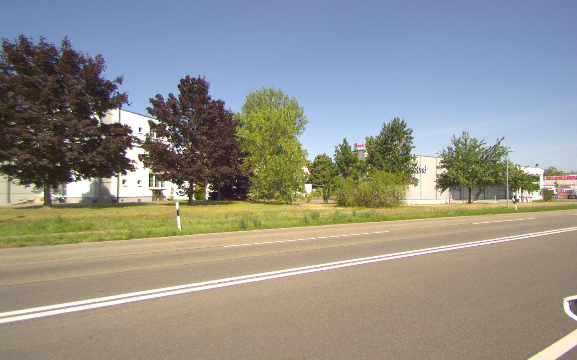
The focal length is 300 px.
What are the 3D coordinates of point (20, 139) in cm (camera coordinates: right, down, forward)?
(-1722, -260, 1887)

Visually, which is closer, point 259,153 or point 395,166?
point 259,153

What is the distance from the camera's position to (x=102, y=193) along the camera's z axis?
29080 mm

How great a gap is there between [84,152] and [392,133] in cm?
2588

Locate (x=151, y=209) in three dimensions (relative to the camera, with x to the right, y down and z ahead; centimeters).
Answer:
(-818, 157, 1736)

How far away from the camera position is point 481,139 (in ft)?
122

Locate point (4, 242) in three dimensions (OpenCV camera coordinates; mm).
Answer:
(-7997, 1630, 8265)

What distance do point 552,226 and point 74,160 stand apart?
25374 mm

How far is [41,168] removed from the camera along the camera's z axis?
58.3ft

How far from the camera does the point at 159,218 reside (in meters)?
14.3

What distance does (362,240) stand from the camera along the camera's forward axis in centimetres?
823

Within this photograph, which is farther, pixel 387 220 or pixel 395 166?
pixel 395 166

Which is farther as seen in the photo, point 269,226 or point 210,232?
point 269,226

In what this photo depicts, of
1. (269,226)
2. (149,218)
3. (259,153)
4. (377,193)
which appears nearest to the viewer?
(269,226)

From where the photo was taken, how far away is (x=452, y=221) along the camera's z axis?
13.5 m

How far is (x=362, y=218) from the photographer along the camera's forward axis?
48.3 ft

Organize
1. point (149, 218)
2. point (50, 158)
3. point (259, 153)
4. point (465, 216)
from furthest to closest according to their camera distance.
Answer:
point (259, 153), point (50, 158), point (465, 216), point (149, 218)

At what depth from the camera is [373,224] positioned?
12119 mm

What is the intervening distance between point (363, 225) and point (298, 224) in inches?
105

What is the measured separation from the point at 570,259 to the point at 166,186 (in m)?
36.8

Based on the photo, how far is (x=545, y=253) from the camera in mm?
6639

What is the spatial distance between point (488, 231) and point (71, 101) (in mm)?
21635

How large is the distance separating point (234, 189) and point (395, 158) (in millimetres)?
19102
